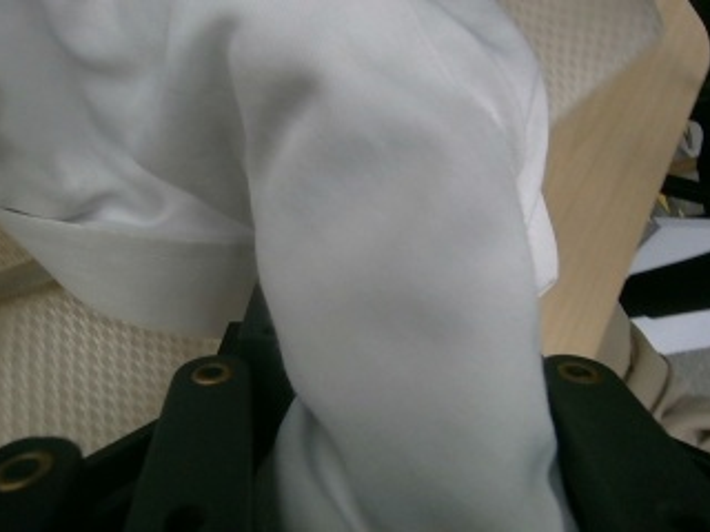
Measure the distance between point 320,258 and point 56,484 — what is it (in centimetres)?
4.1

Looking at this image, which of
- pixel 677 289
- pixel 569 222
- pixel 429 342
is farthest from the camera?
pixel 677 289

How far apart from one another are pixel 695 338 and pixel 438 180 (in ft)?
4.56

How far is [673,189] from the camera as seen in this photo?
1.14m

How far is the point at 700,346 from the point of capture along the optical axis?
1259mm

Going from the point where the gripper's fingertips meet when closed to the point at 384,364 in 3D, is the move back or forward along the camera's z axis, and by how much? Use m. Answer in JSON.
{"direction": "back", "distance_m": 0.055}

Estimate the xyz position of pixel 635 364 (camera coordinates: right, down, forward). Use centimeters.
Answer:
(21.4, 7.6, 38.3)

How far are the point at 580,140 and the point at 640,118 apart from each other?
5.9 centimetres

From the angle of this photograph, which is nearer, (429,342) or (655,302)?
(429,342)

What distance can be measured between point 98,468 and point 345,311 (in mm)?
40

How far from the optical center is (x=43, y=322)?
136 millimetres

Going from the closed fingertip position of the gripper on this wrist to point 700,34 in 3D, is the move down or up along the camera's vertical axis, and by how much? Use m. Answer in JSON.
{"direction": "up", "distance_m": 0.161}

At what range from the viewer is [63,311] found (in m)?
0.14

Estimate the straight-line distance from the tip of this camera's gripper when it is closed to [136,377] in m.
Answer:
0.08

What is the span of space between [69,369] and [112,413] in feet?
0.06

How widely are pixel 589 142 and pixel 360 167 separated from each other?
25.4cm

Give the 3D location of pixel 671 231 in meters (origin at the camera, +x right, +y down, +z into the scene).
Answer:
(0.452, -0.049, 0.721)

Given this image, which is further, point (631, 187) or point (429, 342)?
point (631, 187)

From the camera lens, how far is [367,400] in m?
0.06

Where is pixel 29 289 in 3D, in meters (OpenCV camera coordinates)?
(-0.097, 0.007, 0.137)

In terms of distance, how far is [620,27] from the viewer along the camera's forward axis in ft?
0.98

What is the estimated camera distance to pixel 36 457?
57mm

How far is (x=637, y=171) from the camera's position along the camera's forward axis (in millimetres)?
293

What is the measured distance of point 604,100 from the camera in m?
0.29

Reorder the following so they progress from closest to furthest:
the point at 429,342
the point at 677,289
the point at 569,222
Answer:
the point at 429,342
the point at 569,222
the point at 677,289

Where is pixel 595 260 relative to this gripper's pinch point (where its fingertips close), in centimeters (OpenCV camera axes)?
(12.8, -1.0, 15.4)
